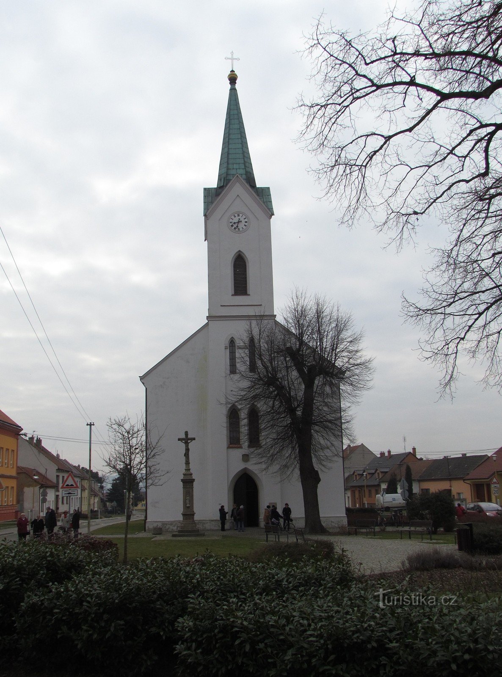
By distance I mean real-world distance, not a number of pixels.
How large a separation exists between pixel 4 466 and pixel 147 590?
4313 centimetres

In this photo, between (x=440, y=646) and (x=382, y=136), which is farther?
(x=382, y=136)

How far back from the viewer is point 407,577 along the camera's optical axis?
28.2 feet

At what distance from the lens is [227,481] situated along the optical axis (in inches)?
1299

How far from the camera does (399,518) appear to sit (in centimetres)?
3397

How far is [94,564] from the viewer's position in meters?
10.4

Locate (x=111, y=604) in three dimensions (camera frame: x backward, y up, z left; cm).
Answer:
(-786, -323, 169)

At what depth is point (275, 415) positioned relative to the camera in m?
29.8

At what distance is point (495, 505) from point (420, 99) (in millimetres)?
40481

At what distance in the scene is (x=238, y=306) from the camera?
3553 cm

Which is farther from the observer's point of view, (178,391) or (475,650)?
(178,391)

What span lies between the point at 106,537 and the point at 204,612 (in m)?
21.8

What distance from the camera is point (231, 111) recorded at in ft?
131

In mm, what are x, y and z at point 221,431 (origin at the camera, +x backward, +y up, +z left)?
(-33594, -4840, 1547)

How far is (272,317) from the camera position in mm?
34781

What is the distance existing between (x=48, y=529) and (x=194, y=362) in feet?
39.6

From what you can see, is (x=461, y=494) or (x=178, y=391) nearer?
(x=178, y=391)

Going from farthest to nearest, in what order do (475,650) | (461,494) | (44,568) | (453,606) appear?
(461,494), (44,568), (453,606), (475,650)

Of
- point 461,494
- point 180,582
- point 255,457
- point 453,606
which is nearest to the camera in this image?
point 453,606

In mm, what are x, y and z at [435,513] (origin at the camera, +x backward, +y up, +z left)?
(-28047, -7596, -7981)

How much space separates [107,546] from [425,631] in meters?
11.9

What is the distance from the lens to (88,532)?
29.2m

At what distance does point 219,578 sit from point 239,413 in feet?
83.6
